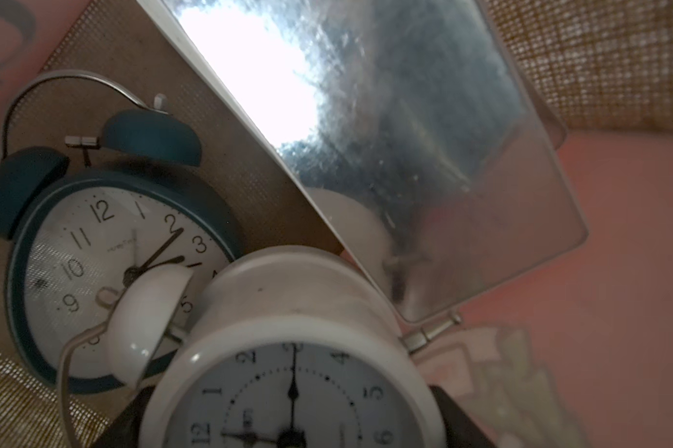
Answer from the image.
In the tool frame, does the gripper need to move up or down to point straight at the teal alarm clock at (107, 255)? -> Up
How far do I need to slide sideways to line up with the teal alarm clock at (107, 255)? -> Left 70mm
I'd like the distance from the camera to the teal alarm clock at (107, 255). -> 124mm
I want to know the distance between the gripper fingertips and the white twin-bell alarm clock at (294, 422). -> 12mm
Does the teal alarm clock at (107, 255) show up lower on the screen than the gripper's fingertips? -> No
